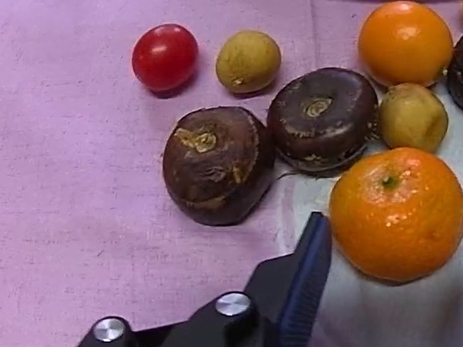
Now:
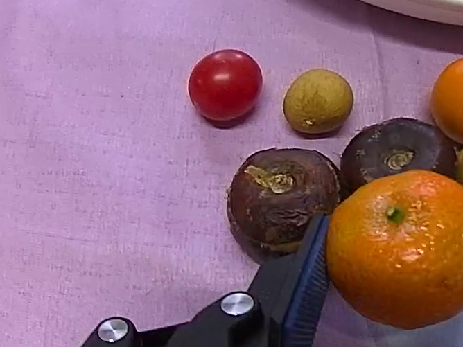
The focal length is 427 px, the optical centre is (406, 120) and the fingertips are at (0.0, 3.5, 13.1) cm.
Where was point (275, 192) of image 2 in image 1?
[198, 151]
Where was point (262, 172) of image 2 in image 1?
[188, 134]
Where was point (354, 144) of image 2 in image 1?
[278, 97]
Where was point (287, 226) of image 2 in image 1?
[206, 183]
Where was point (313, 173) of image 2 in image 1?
[233, 129]
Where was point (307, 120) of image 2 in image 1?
[236, 79]
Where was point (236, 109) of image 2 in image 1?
[175, 78]
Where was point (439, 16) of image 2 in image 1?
out of view
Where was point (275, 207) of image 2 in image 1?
[196, 166]
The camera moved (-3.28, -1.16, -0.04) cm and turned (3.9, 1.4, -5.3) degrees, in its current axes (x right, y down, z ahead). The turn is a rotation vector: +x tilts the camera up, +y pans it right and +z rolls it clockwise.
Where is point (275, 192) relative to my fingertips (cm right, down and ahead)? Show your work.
Match in image 1: (198, 151)
Lens distortion: too large to triangulate
Estimated depth ≈ 13.0 cm
Right of the camera ≈ -4.2 cm
Down from the camera ≈ 2.3 cm
From the fingertips = (right, down, depth) − fingertips = (-4.2, 2.3, 13.0) − (0.0, 3.5, 13.1) = (-4.2, -1.2, -0.1) cm
Is that point where the fingertips would close? maybe
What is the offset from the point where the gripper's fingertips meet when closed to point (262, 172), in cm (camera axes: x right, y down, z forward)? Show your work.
Match in image 1: (188, 134)
Lens distortion: too large to triangulate
Estimated depth ≈ 13.5 cm
Right of the camera ≈ -4.8 cm
Down from the camera ≈ 1.7 cm
From the fingertips = (right, down, depth) − fingertips = (-4.8, 1.7, 13.5) − (0.0, 3.5, 13.1) = (-4.8, -1.8, 0.4) cm
Is that point where the fingertips would close? maybe
